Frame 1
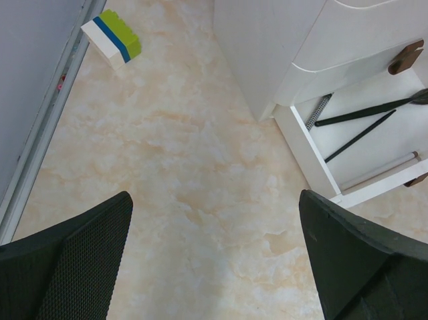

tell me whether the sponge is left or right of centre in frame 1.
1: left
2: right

1

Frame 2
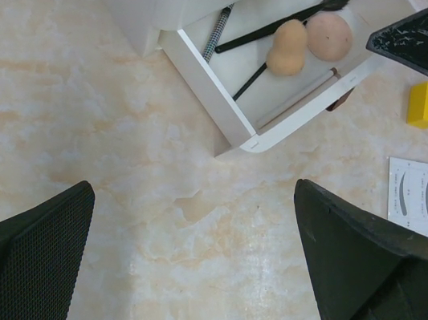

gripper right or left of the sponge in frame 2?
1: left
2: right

1

